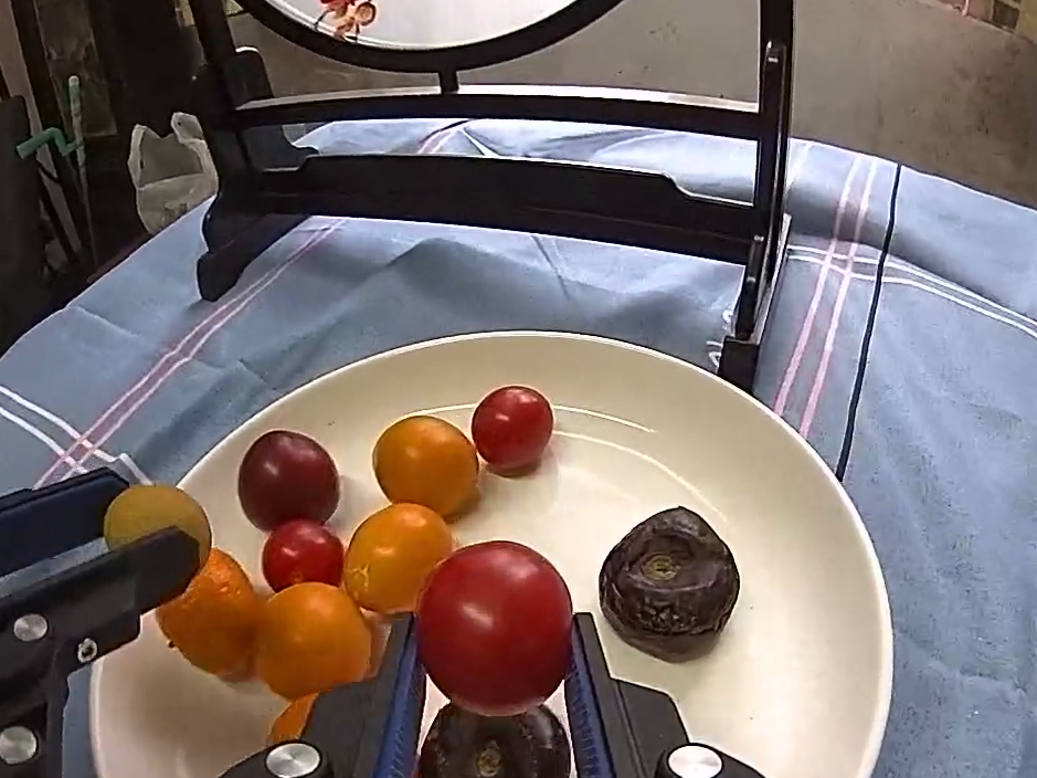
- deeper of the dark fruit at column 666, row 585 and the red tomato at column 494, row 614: the dark fruit
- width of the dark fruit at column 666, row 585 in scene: 4 cm
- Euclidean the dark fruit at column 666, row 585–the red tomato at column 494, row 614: 10 cm
